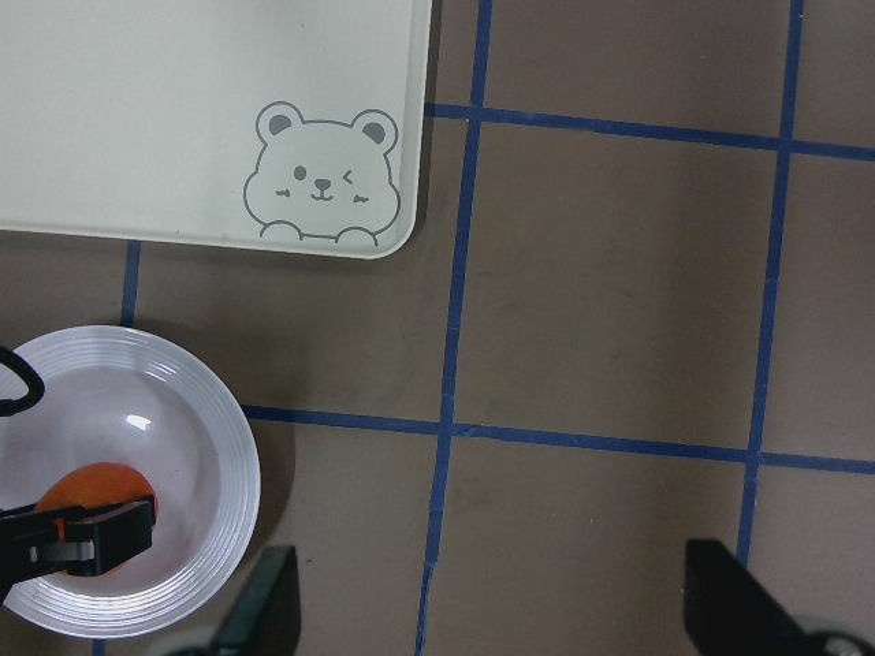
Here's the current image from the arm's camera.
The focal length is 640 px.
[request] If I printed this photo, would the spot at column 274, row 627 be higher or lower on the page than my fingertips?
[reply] lower
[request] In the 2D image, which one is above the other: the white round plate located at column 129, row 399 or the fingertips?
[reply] the white round plate located at column 129, row 399
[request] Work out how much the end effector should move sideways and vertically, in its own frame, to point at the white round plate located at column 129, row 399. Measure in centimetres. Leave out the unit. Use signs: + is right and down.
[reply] [-24.1, 2.9]
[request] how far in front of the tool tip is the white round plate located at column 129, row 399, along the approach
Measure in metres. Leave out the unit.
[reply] 0.305
